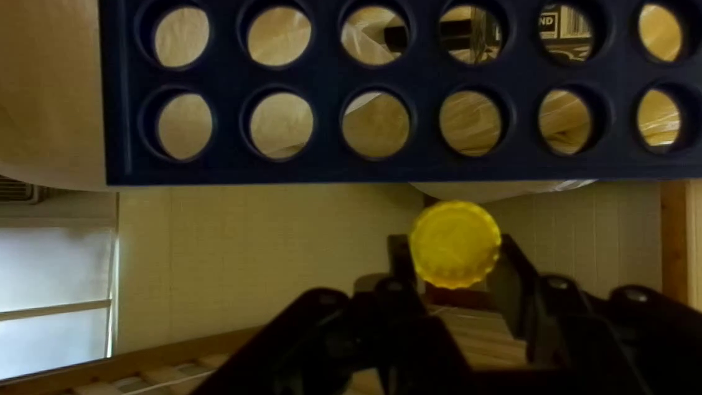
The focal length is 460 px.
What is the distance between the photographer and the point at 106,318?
1183 mm

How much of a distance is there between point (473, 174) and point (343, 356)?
7.7cm

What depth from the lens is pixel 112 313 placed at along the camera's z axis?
3.906 ft

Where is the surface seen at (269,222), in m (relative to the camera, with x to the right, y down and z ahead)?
(-0.267, 0.082, 1.519)

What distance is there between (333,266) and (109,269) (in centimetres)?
75.4

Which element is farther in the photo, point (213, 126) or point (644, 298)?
point (213, 126)

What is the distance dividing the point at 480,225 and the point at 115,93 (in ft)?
0.44

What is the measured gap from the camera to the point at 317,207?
1654mm

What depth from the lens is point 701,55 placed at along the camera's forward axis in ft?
0.51

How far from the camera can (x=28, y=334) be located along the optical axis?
107.4 cm

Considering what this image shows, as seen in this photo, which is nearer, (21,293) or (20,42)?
(20,42)

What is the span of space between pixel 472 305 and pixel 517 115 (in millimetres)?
1801

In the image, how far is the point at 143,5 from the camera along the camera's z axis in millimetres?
158

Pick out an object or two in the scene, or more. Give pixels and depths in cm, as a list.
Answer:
- yellow chip [455,245]: 15.9 cm

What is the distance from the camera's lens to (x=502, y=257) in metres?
0.15

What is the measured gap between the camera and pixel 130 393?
102.8 cm

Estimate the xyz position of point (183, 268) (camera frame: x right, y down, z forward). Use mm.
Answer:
(-477, 204, 1323)

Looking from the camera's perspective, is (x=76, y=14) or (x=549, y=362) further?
(x=76, y=14)
